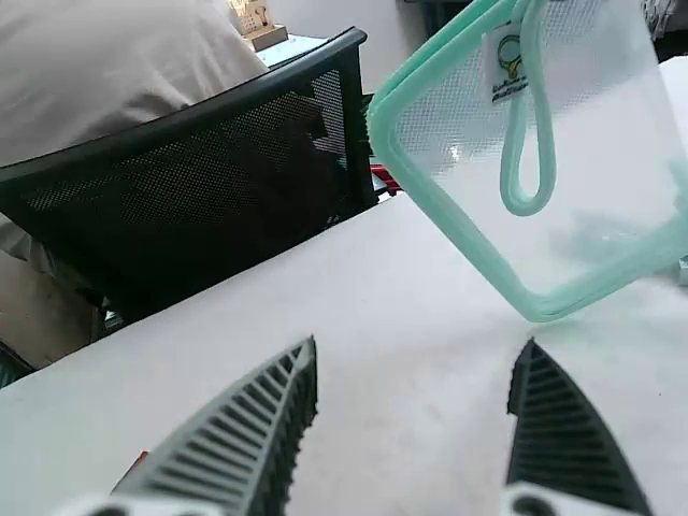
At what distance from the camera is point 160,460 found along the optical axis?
8.8 centimetres

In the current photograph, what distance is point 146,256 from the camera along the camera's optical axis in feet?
2.06

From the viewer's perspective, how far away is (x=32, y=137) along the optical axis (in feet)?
1.73

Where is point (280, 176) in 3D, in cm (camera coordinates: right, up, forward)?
(-8.5, 11.0, 63.6)

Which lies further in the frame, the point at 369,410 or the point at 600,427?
the point at 369,410

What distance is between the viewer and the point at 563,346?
30.0 cm

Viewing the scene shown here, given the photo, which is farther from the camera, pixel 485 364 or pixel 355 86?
pixel 355 86

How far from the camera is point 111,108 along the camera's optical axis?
0.53 meters

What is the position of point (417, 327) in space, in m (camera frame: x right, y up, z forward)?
(0.053, -0.049, 0.356)

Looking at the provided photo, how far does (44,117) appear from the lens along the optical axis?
0.52m

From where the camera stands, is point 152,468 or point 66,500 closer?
point 152,468

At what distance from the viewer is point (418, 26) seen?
225.4cm

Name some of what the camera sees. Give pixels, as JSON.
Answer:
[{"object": "pouch", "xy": [559, 173]}, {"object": "black mesh chair", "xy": [216, 183]}]

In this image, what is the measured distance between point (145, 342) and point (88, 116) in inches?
10.13

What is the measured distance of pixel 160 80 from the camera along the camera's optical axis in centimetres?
55.7

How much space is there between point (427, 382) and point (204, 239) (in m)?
0.42

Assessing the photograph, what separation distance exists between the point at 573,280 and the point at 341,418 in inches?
7.00

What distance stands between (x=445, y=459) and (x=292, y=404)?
0.19 m
